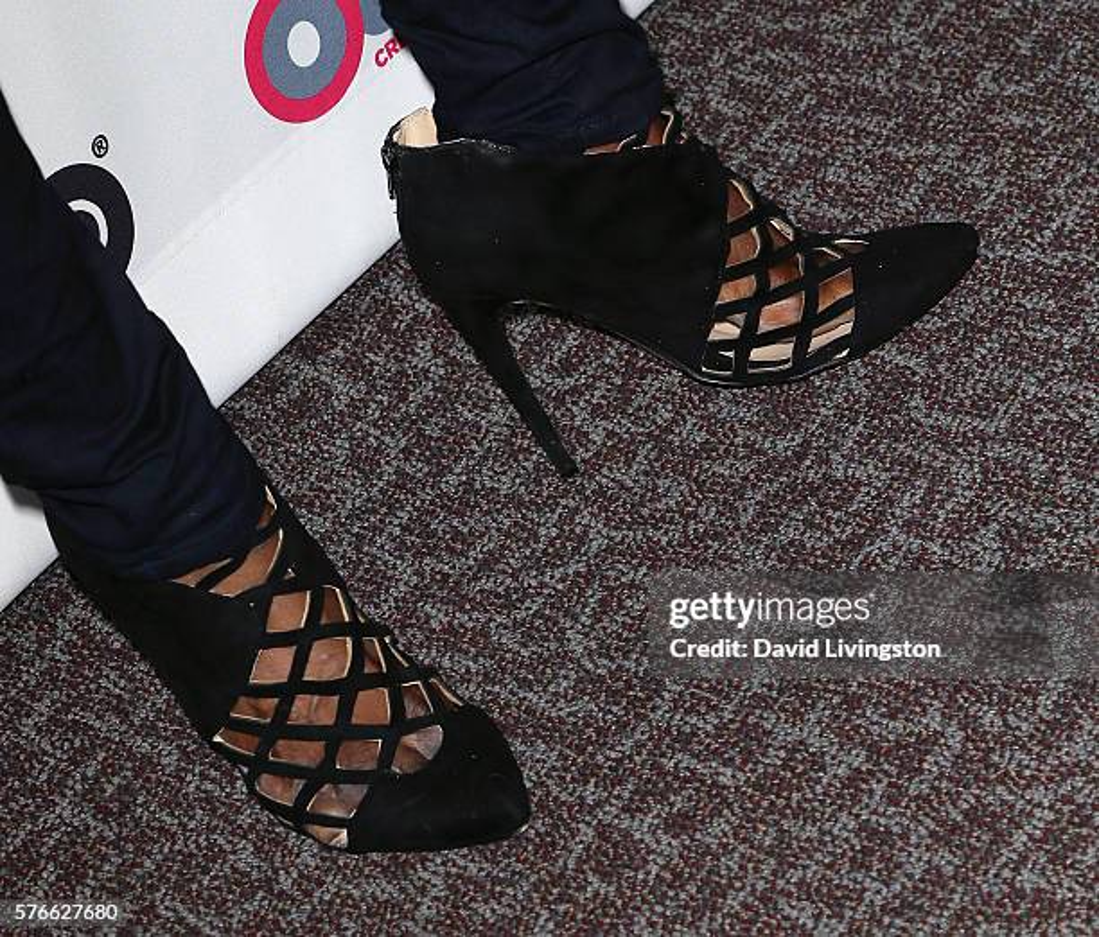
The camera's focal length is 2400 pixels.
Quick check: how far is pixel (291, 474) from the black caged ankle boot at (652, 261)? Roughly is fine.
Roughly 20 cm.
How far is the black caged ankle boot at (652, 261) from me, looking through this camera? Roughly is fine.
Roughly 97 cm.
What's the camera depth reading for pixel (291, 474)? Roughly is fine.
Roughly 106 cm.
please estimate depth for pixel (401, 686)
Roughly is fine.
Roughly 95 cm.
what is distance of pixel (787, 611) to the camera
Roughly is fine.
Roughly 99 cm.
In three-dimensional space, how far apart are pixel (787, 611) and pixel (401, 686)? Roughly is fine.
Roughly 16 cm.
